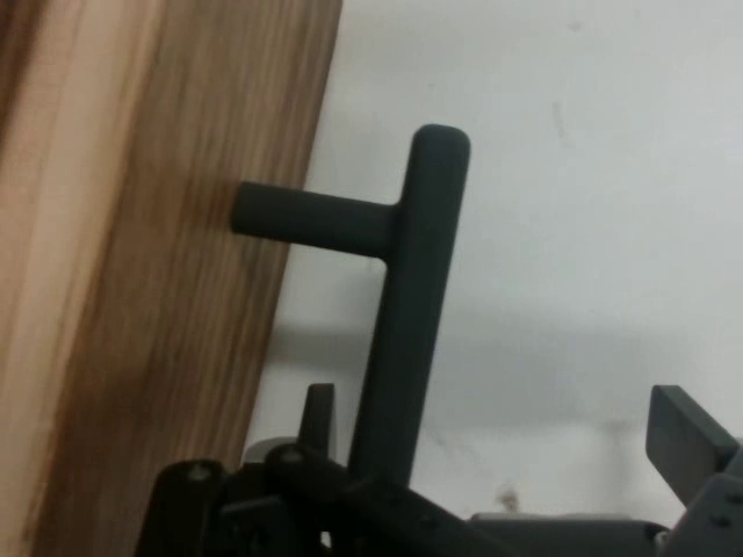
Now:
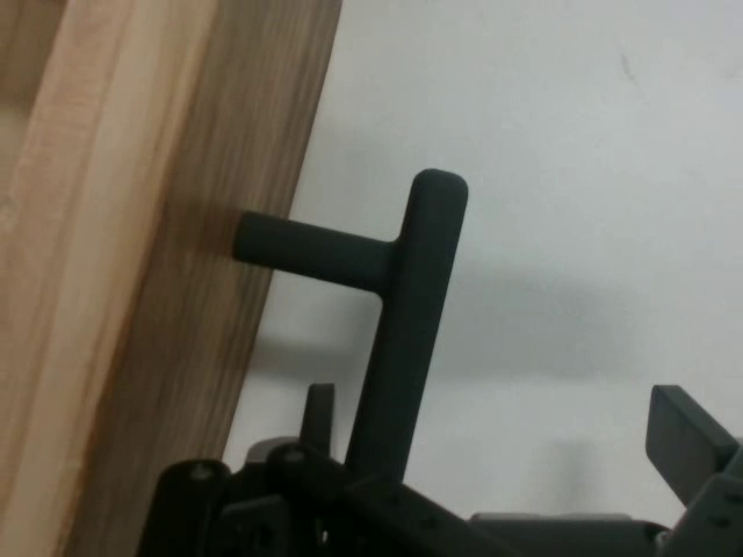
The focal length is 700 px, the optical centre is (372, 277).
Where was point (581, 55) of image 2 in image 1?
out of view
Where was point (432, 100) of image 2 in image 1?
out of view
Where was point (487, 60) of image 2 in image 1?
out of view
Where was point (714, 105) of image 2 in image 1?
out of view
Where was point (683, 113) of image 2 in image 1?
out of view
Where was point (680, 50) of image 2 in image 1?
out of view
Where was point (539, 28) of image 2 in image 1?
out of view
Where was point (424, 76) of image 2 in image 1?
out of view
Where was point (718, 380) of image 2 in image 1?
out of view
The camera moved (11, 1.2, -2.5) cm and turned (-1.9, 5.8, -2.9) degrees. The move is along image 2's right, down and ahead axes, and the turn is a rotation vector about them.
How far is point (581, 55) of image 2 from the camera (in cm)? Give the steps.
Same point in image 1: out of view, so can't triangulate
Depth ~ 26.5 cm
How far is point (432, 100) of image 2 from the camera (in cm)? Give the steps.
Same point in image 1: out of view, so can't triangulate
Depth ~ 26.5 cm
